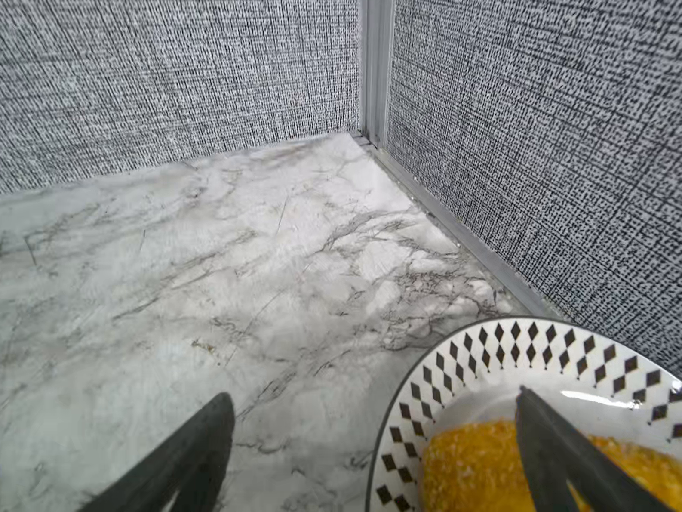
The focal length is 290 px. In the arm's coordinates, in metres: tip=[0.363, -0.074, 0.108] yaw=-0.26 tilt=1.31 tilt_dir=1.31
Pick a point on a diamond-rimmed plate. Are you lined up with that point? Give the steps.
Diamond-rimmed plate: at (533, 340)
Going straight down, the gripper lands at: (375, 464)
Error right in the image ≈ 0.106 m
Error up in the image ≈ 0.071 m
Image right, in the arm's axes = (cos(yaw), sin(yaw)) = (cos(-0.26), sin(-0.26)) = (0.966, -0.257)
Image up, in the arm's axes = (-sin(yaw), cos(yaw)) = (0.257, 0.966)
Move = error right * image right + error up * image up = 0.106 * (0.966, -0.257) + 0.071 * (0.257, 0.966) = (0.121, 0.041) m
Goal = tip + move = (0.363, -0.074) + (0.121, 0.041) = (0.484, -0.033) m
Length of the move = sqrt(0.121^2 + 0.041^2) = 0.128 m
Lined up (within 0.02 m)? 0.128 >= 0.02, so no
